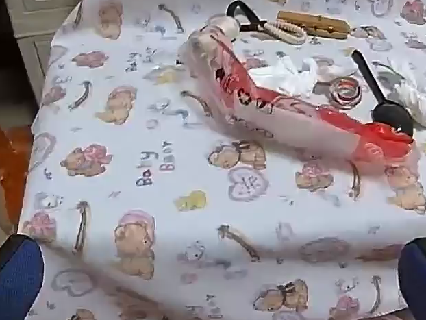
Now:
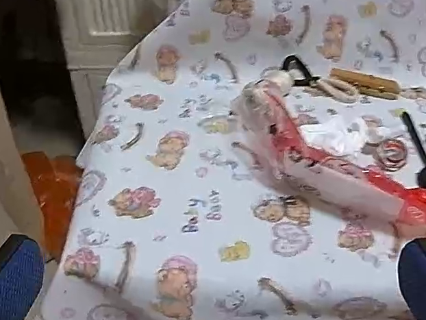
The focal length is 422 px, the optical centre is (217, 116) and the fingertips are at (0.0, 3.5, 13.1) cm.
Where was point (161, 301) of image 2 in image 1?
[121, 259]
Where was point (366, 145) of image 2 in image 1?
[318, 84]
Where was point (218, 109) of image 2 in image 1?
[165, 60]
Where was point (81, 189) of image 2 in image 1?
[32, 154]
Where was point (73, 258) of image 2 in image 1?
[30, 224]
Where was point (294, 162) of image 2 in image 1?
[244, 104]
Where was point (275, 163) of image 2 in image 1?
[225, 108]
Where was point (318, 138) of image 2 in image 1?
[268, 80]
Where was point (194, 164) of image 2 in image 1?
[143, 116]
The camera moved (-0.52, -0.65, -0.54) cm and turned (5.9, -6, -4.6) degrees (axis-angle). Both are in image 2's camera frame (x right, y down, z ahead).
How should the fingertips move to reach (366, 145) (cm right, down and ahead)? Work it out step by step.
Same point in image 1: (318, 84)
Lens distortion: small
Corrected for the turn = (318, 84) rotated by (-5.9, 6, 4.6) degrees = (366, 137)
Disparity in y = 137 − 145 = -8 px, too small to triangulate
Depth ≈ 30.9 cm
Right of the camera ≈ 11.5 cm
Down from the camera ≈ 2.2 cm
From the fingertips = (right, down, depth) − fingertips = (11.5, 2.2, 30.9) − (0.0, 3.5, 13.1) = (11.5, -1.3, 17.8) cm
Would the fingertips close on that exact spot? no
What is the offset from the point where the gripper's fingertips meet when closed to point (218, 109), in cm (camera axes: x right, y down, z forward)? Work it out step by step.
Same point in image 1: (165, 60)
Lens distortion: small
Corrected for the turn = (165, 60) rotated by (-5.9, 6, 4.6) degrees = (213, 102)
Disparity in y = 102 − 109 = -7 px, too small to triangulate
Depth ≈ 37.0 cm
Right of the camera = (x − centre x) × depth / focal length = (218 − 217) × 37.0 / 422 = 0.1 cm
Down from the camera = (y − centre y) × depth / focal length = (109 − 116) × 37.0 / 422 = -0.6 cm
From the fingertips = (right, down, depth) − fingertips = (0.1, -0.6, 37.0) − (0.0, 3.5, 13.1) = (0.1, -4.1, 23.9) cm
Would the fingertips close on that exact spot? no
